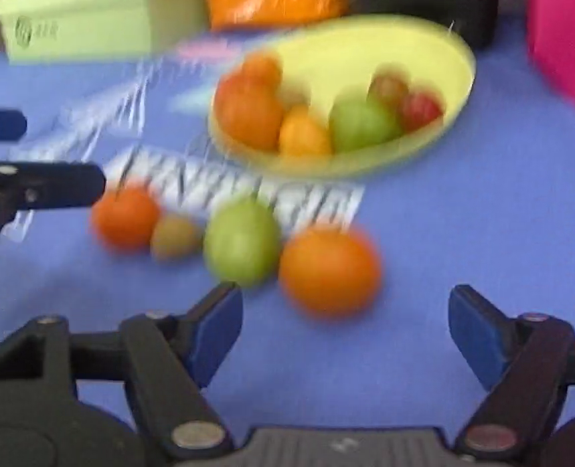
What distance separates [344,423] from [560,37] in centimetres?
25.7

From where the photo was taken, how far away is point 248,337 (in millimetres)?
210

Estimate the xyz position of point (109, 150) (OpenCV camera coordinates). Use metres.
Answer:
(-0.133, -0.058, 0.349)

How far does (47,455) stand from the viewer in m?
0.053

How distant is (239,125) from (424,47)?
164 millimetres

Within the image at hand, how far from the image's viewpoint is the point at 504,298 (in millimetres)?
199

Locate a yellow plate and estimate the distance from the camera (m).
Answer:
(446, 43), 0.338 m

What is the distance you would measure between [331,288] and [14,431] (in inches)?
5.78

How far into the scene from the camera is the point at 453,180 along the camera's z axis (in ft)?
0.863

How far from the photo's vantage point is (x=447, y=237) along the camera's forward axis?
23.3 cm

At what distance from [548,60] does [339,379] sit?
0.232m

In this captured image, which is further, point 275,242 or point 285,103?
point 285,103

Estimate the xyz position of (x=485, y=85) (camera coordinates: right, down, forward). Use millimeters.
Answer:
(142, -105, 327)

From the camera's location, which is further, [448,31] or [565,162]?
[448,31]

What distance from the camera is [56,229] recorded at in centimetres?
28.9

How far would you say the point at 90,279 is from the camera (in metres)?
0.251

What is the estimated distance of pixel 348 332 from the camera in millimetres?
204

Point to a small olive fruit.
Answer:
(175, 235)

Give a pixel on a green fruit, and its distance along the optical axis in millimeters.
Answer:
(241, 241), 216 millimeters

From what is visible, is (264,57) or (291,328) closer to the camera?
(291,328)
